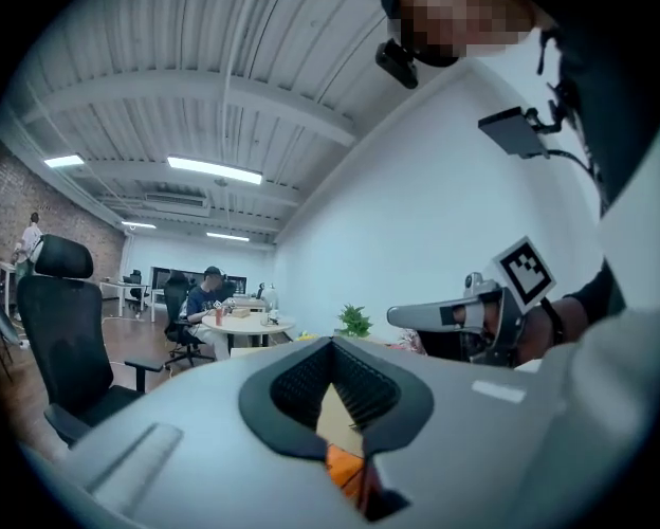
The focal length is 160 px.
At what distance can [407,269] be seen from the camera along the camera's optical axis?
1.142 m

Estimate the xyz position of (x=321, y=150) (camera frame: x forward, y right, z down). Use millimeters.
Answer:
(2106, -139, -1722)

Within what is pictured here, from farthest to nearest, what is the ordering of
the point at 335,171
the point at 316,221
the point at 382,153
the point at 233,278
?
the point at 233,278
the point at 316,221
the point at 335,171
the point at 382,153

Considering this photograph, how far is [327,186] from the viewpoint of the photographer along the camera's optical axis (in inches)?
94.67

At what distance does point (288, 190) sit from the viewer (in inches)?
119.43

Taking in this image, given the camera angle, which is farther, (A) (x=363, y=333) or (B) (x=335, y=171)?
(B) (x=335, y=171)

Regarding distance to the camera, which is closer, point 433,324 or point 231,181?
point 433,324

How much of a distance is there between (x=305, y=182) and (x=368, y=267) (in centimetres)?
230.0

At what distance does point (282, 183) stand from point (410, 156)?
2510mm

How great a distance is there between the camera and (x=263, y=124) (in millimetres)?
1558

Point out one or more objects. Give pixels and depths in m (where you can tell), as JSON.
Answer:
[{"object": "round table", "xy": [240, 325], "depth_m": 1.301}, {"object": "orange box", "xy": [347, 469]}]

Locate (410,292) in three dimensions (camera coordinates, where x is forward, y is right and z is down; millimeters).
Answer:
(1094, 596, 209)

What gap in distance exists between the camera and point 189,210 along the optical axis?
2775 millimetres

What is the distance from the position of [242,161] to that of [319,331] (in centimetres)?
296.7

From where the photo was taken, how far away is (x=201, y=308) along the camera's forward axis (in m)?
1.509

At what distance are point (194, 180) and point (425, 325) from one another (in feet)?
11.286

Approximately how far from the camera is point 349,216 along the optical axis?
1.841 m

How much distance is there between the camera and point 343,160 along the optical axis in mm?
1878
